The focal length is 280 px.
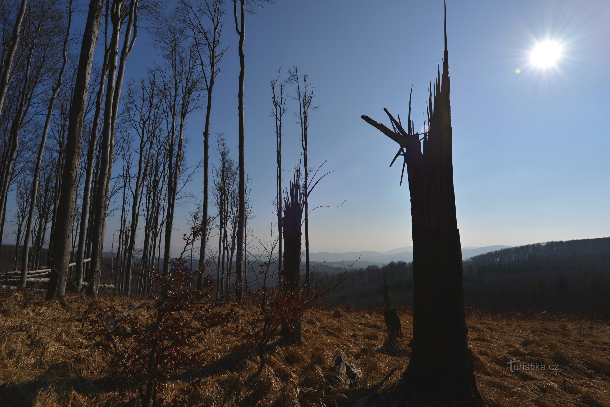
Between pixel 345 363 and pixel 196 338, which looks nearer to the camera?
pixel 196 338

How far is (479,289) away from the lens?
35708mm

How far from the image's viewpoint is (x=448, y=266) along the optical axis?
2846 millimetres

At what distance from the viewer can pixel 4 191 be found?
11252 millimetres

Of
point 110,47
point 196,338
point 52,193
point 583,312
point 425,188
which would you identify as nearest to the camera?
point 196,338

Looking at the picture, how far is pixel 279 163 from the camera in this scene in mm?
13755

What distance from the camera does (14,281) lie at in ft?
24.8

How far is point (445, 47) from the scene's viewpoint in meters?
3.30

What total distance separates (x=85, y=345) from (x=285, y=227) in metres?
3.15

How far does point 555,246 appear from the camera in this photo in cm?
4719

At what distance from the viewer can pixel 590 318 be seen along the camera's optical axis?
14.1m

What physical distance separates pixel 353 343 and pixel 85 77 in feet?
24.7

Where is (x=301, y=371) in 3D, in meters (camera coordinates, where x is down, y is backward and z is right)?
(2.15, -3.57, -0.04)

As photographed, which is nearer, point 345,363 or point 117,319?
point 117,319

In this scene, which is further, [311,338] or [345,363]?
[311,338]

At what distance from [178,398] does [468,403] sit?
2.72 m

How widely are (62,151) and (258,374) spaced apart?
14967mm

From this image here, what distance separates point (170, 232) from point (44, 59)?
27.8 ft

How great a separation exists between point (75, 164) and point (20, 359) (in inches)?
150

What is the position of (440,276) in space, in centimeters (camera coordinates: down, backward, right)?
(74, -285, 138)

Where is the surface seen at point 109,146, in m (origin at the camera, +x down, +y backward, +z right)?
(-1.55, -7.59, -5.36)

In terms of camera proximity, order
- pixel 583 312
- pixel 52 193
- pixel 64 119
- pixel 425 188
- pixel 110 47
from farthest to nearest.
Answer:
pixel 583 312, pixel 52 193, pixel 64 119, pixel 110 47, pixel 425 188

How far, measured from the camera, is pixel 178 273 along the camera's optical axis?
2.52m
